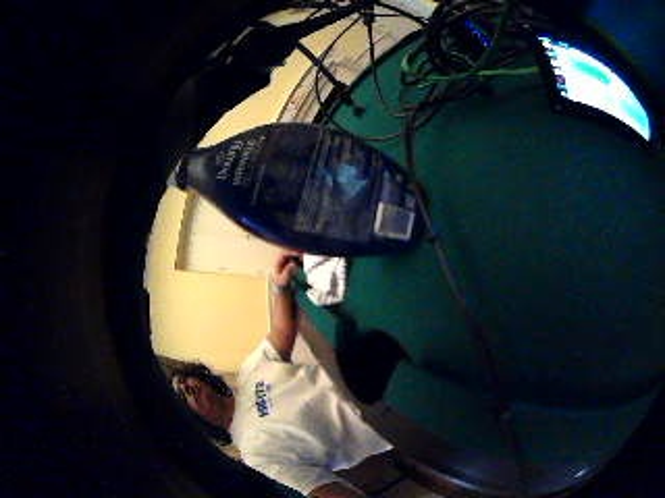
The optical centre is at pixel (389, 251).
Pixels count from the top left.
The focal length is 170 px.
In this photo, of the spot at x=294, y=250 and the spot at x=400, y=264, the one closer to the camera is the spot at x=294, y=250.
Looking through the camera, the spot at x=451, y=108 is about 15.9 centimeters away.
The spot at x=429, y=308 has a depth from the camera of 16.1 centimeters.
